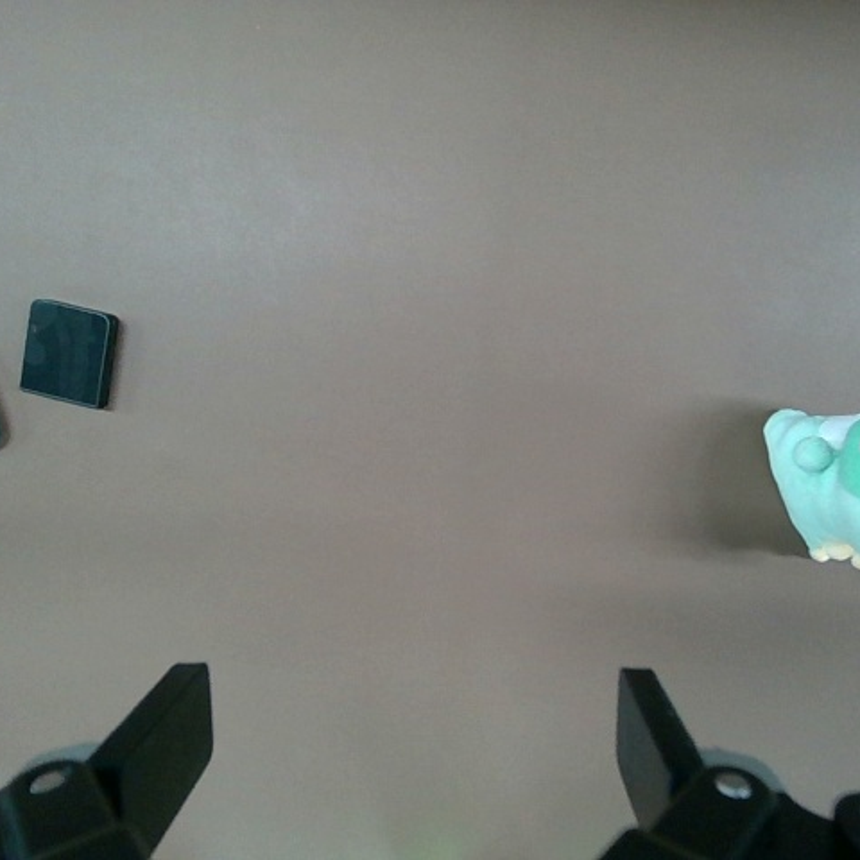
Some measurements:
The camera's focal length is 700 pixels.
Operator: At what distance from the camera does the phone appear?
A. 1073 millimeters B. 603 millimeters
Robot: B.
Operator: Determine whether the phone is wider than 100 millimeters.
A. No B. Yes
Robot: A.
